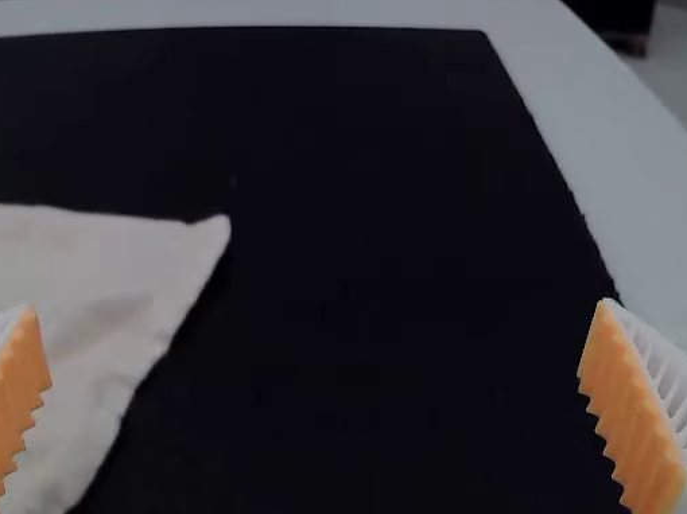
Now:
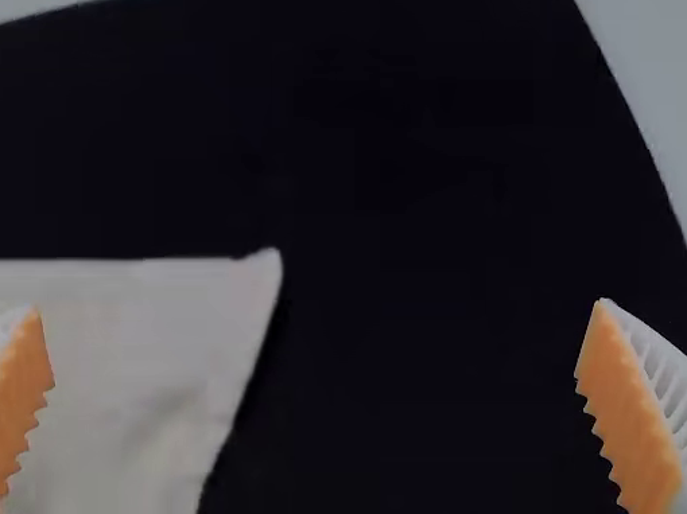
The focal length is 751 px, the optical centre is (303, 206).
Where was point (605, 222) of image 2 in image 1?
[530, 232]
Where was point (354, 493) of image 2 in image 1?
[285, 406]
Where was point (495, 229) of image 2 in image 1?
[427, 226]
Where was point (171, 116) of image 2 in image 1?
[137, 121]
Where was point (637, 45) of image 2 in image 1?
[569, 120]
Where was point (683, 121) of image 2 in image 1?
[607, 175]
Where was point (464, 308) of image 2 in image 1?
[396, 278]
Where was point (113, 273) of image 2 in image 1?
[70, 221]
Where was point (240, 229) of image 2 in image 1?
[193, 203]
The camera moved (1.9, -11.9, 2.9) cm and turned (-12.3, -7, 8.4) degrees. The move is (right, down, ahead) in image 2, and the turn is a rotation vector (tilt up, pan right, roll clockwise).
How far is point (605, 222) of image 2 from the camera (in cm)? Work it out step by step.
Same point in image 1: (530, 232)
Lens distortion: too large to triangulate
Estimated depth ≈ 42.1 cm
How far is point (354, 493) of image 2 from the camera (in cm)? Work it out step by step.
Same point in image 1: (285, 406)
Lens distortion: too large to triangulate
Estimated depth ≈ 33.1 cm
